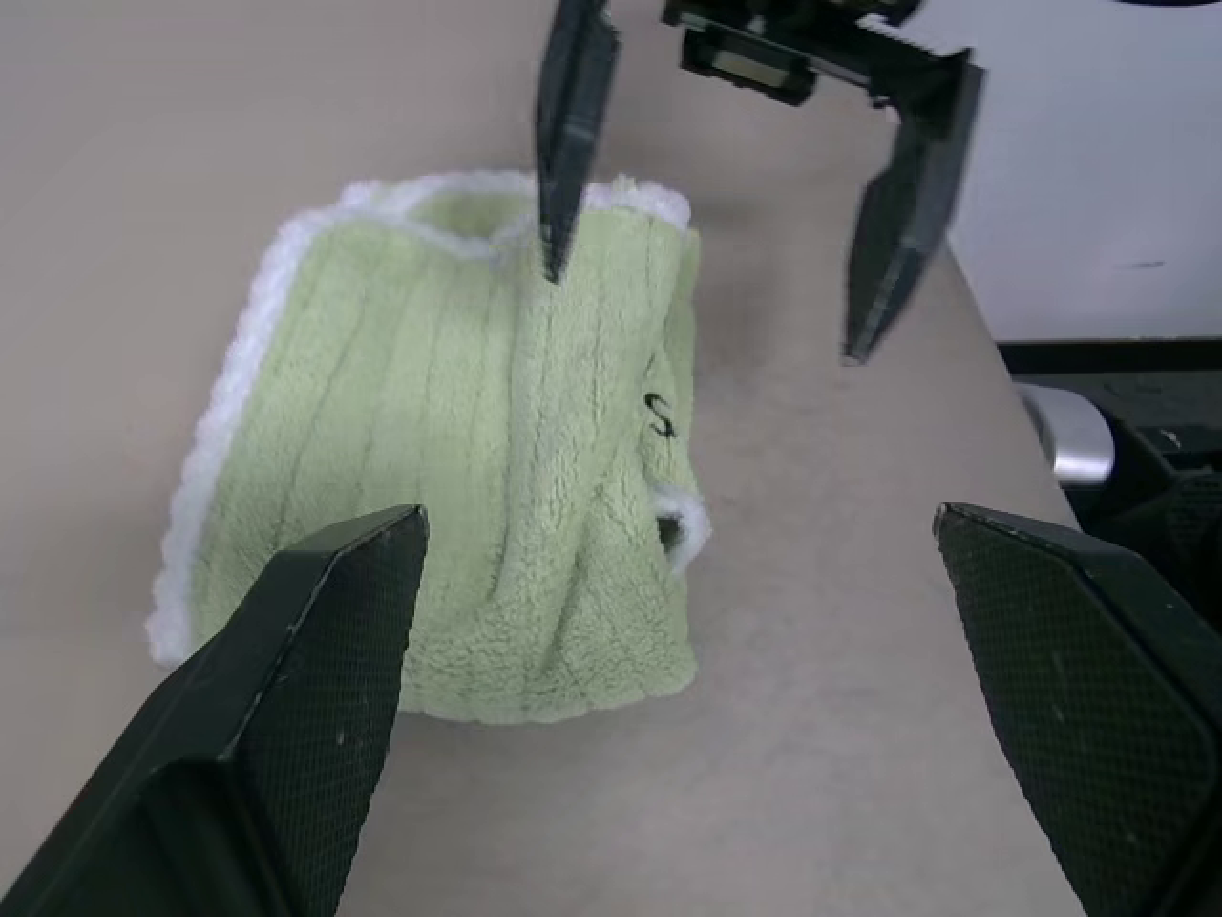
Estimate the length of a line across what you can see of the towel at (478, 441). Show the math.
Real size ~ 12.9 cm
Edge pixels: (206, 411), (691, 465)
Size in the image = sqrt((691 - 206)**2 + (465 - 411)**2) = 488 px
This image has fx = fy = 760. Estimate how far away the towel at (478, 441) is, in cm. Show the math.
Depth = focal length * real size / size in the image = 760 * 12.9 / 488 = 20.1 cm
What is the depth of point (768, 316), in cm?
24.3
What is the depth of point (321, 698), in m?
0.069
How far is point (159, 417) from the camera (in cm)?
21.8
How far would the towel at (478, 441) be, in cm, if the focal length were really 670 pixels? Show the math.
Depth = focal length * real size / size in the image = 670 * 12.9 / 488 = 17.7 cm
